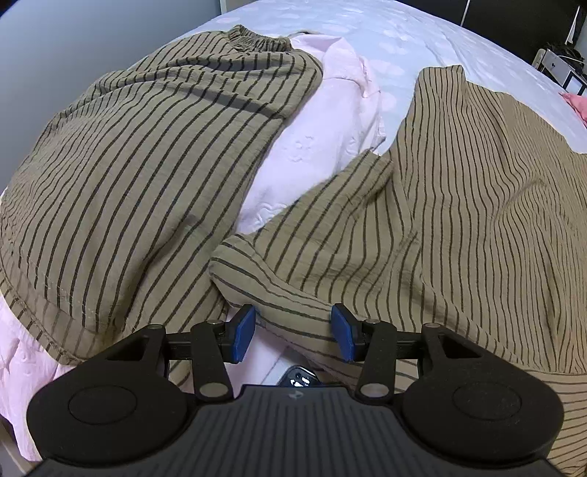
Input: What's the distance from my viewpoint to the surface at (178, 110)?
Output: About 17.1 cm
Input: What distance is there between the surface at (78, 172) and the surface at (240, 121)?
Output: About 12.7 cm
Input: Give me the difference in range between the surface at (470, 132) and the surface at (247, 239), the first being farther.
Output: About 15.0 cm
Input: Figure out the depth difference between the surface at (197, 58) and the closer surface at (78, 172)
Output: About 5.4 cm
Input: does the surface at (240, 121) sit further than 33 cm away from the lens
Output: No
